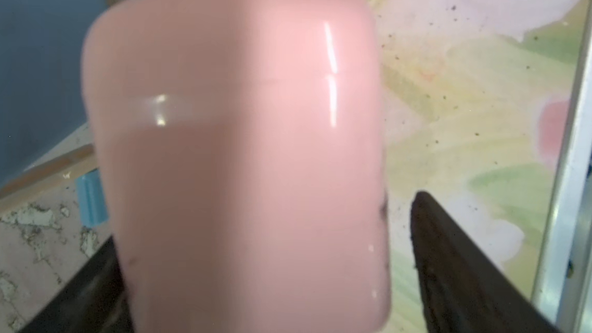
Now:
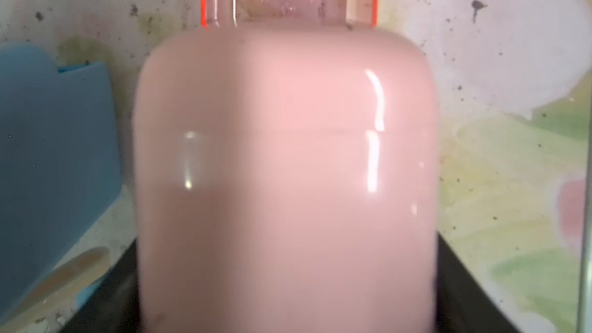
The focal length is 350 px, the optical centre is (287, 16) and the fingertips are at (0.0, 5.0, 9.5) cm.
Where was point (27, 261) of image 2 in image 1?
[25, 139]
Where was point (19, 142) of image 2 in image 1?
[10, 25]
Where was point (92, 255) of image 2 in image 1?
[87, 150]
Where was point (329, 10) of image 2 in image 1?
out of view
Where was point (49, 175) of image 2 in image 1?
[42, 63]
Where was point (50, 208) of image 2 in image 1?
[44, 95]
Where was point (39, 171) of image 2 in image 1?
[32, 57]
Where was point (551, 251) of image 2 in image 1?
[527, 166]
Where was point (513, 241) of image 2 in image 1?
[493, 156]
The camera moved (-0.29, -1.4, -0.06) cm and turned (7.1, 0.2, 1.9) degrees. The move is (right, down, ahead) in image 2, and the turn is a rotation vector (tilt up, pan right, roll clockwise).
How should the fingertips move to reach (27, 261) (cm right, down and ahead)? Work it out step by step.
Same point in image 1: (25, 139)
Lens distortion: small, but non-square pixels can throw off triangulation
Estimated depth ≈ 8.6 cm
Right of the camera ≈ -6.4 cm
Down from the camera ≈ 5.6 cm
From the fingertips = (right, down, depth) - fingertips = (-6.4, 5.6, 8.6) - (0.0, 5.0, 9.5) = (-6.4, 0.6, -0.9) cm
Between the fingers? no
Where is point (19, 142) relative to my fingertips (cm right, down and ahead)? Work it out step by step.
Same point in image 1: (10, 25)
Lens distortion: small, but non-square pixels can throw off triangulation
Estimated depth ≈ 8.6 cm
Right of the camera ≈ -6.6 cm
Down from the camera ≈ 2.9 cm
From the fingertips = (right, down, depth) - fingertips = (-6.6, 2.9, 8.6) - (0.0, 5.0, 9.5) = (-6.6, -2.1, -0.9) cm
Between the fingers? no
